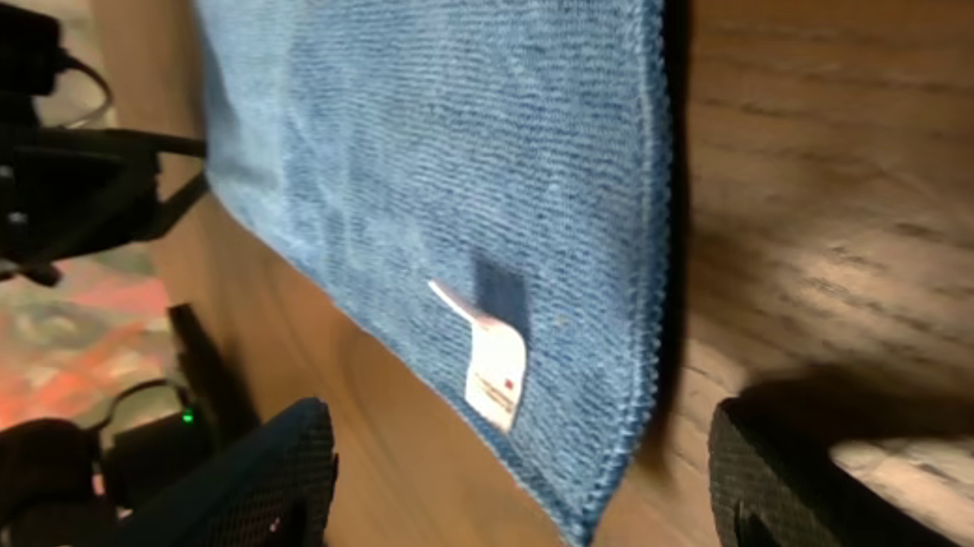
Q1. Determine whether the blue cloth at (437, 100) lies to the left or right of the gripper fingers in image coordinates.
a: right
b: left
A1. b: left

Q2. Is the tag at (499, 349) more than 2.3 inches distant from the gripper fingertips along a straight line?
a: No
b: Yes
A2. a: No

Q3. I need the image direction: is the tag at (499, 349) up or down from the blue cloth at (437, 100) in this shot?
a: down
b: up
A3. a: down

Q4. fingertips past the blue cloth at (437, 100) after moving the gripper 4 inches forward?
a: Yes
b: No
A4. a: Yes

